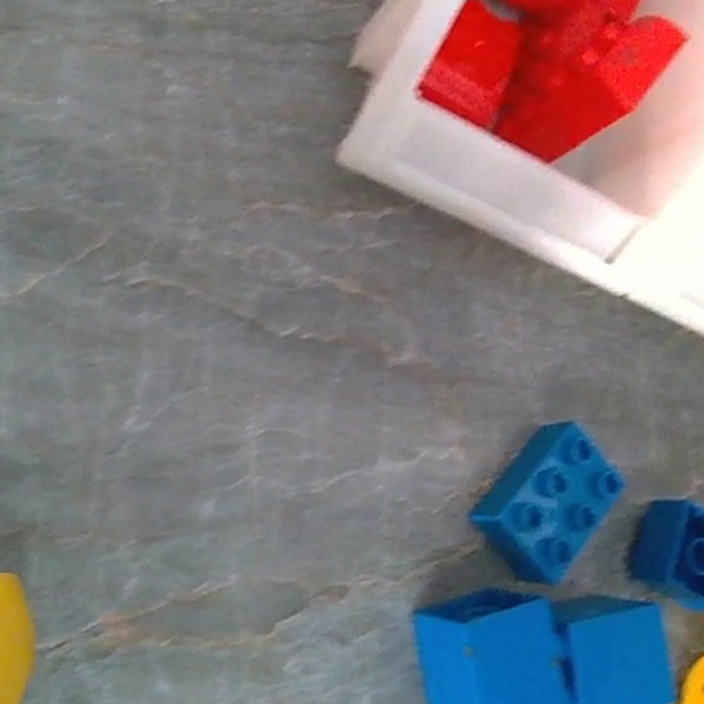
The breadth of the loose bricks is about 5.0 cm.
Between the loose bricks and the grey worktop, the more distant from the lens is the loose bricks.
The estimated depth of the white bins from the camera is 25.8 cm.
